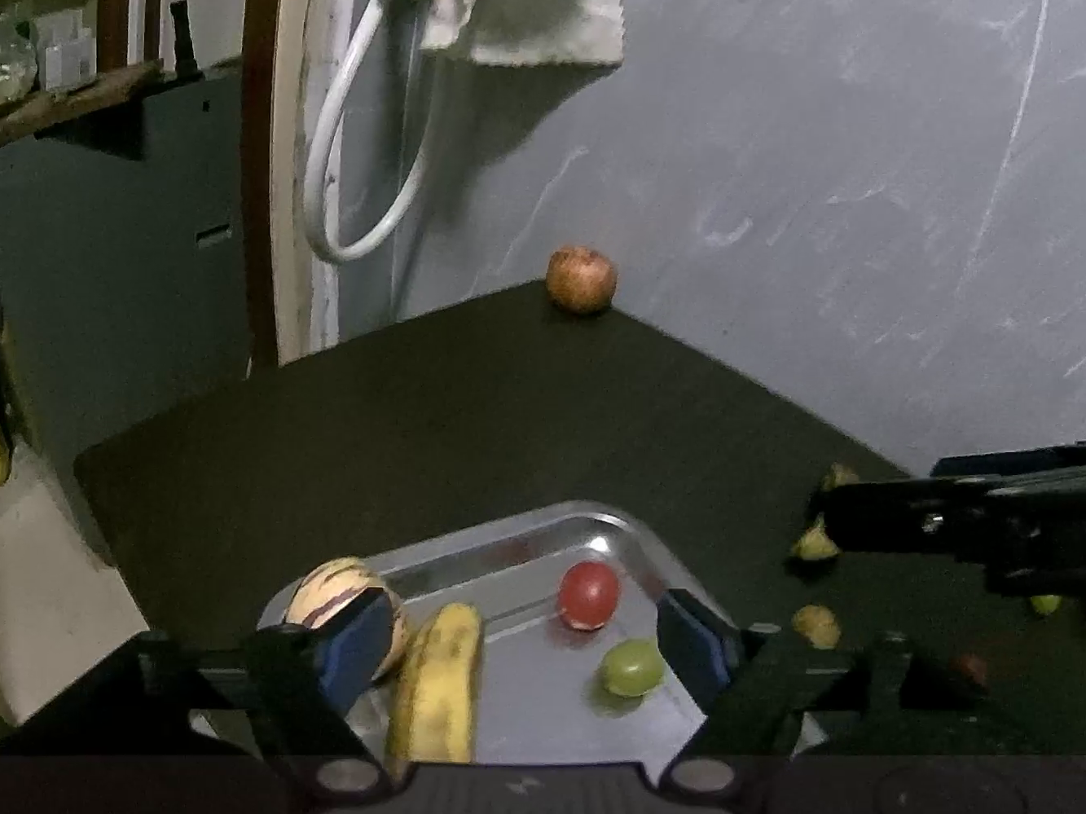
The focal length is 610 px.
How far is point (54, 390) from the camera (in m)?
0.789
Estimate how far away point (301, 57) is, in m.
0.517
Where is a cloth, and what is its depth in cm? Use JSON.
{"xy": [543, 11], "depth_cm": 42.8}
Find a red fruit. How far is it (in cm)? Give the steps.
Location: (589, 596)
Opposite edges: (581, 632), (595, 561)
Span in the image = sqrt((595 - 581)**2 + (632 - 561)**2) = 72 px
True span ~ 3.4 cm
Depth = focal length * true span / span in the image = 610 * 3.4 / 72 = 28.8 cm
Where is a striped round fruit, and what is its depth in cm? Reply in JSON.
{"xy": [327, 593], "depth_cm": 21.6}
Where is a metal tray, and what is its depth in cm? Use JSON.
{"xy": [600, 529], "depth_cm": 32.2}
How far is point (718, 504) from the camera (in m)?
0.371
